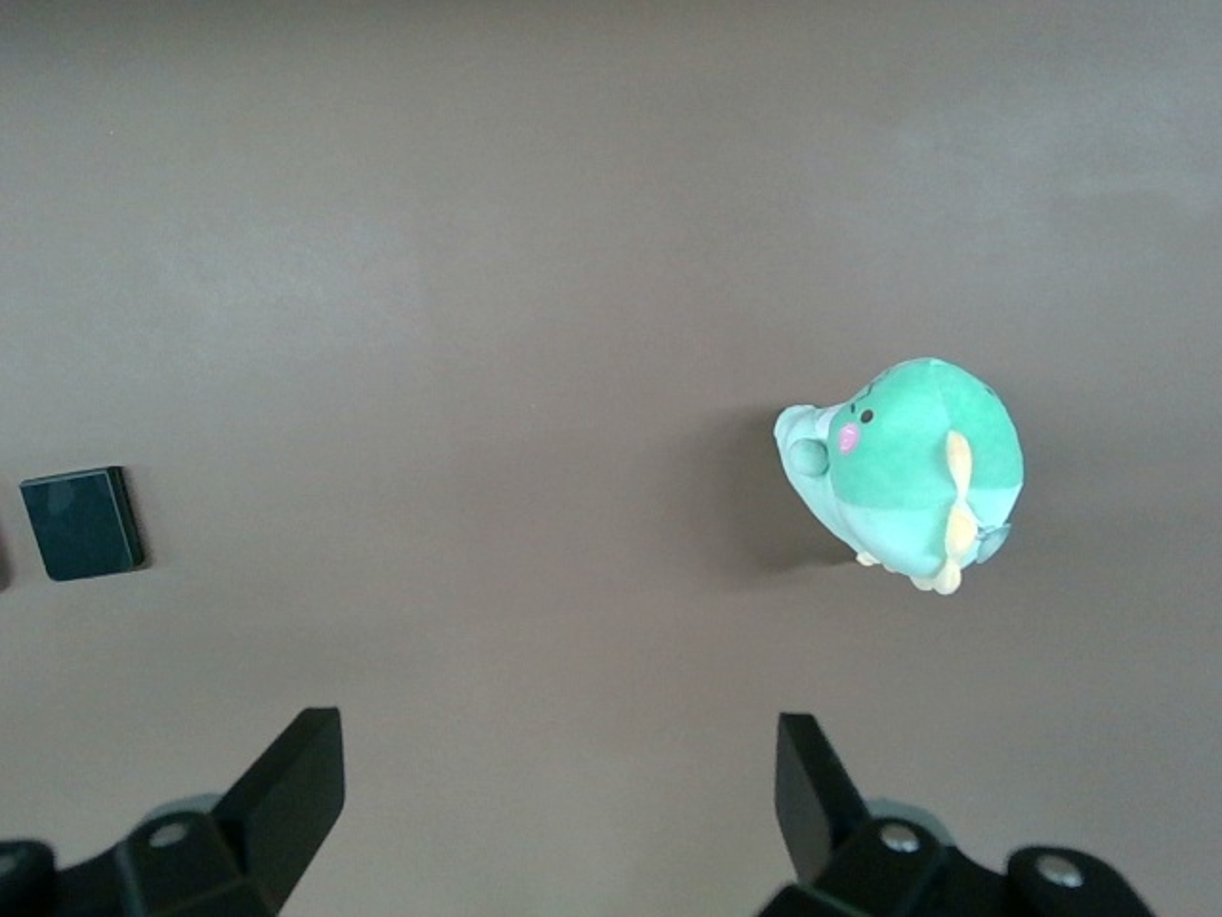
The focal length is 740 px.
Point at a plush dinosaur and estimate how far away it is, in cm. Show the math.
Pixel: (909, 469)
Endpoints: (853, 398), (995, 551)
Size in pixels = √((995 − 853)² + (551 − 398)²) = 209 px
Actual size ≈ 11.1 cm
Distance from the camera = focal length × actual size / size in pixels = 740 × 11.1 / 209 = 39.3 cm
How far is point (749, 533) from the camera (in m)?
0.582
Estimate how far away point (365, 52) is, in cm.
53.1
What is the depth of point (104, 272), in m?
0.562
